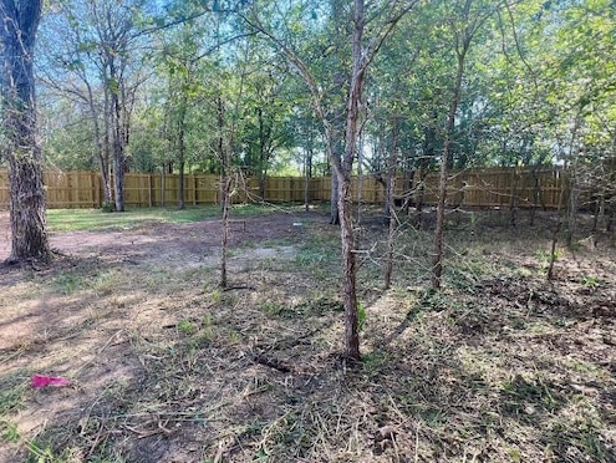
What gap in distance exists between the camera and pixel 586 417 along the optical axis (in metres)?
1.87

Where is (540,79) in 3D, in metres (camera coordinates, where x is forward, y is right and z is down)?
(3.50, 2.16, -1.43)

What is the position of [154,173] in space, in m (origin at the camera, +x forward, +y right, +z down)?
(18.39, -8.13, -3.07)

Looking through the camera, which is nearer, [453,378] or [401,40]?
[453,378]

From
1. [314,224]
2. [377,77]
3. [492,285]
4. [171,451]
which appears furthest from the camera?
[314,224]

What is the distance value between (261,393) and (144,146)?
56.6ft

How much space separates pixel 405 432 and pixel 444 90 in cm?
435

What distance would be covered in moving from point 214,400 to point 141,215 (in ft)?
37.4

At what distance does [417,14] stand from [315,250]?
3.65 metres

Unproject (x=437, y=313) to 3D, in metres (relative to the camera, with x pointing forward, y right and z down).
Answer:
(3.22, 1.10, 0.69)

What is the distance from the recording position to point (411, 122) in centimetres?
632

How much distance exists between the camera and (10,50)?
3.70 m

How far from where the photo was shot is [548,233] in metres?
7.93

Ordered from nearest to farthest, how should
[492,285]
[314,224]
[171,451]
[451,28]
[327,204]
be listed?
[171,451] < [451,28] < [492,285] < [314,224] < [327,204]

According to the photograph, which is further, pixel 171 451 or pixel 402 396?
pixel 402 396

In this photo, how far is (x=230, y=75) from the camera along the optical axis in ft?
12.3

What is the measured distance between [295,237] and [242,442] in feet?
19.4

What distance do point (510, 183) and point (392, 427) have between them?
10.6 m

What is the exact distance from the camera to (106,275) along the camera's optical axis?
416 centimetres

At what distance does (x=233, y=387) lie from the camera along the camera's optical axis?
198cm

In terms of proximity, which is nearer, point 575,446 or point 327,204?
point 575,446

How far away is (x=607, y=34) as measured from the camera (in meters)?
2.79

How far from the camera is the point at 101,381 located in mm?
1993
